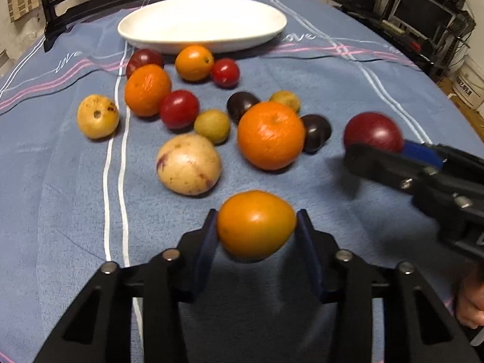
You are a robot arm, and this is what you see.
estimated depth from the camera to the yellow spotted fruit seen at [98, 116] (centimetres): 13
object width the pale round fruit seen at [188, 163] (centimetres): 4
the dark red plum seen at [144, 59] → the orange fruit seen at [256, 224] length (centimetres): 18
